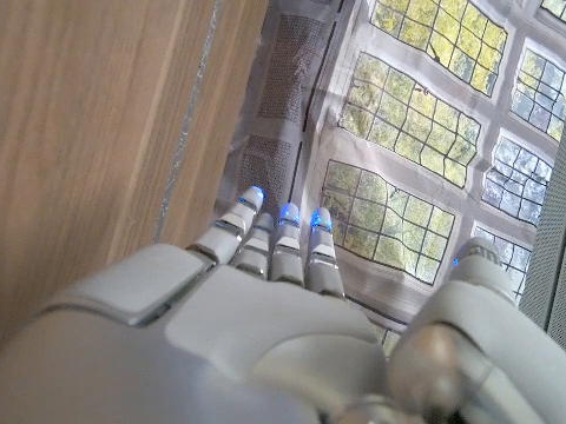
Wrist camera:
Q: Is point <413, 71> or is point <10, 315> the farther one from the camera?
A: point <413, 71>
Q: please estimate depth for point <31, 238>
A: roughly 16.4 cm
Q: Guess how far point <270, 157> is from the lens.
A: roughly 56.2 cm
Q: Is point <546, 273> more remote from the camera than point <46, 166>? Answer yes or no.
A: yes
Q: Estimate how far from the lens point <93, 44> is.
A: roughly 17.1 cm
Q: What's the 3D distance point <270, 157> to point <10, 315>?
A: roughly 44.8 cm
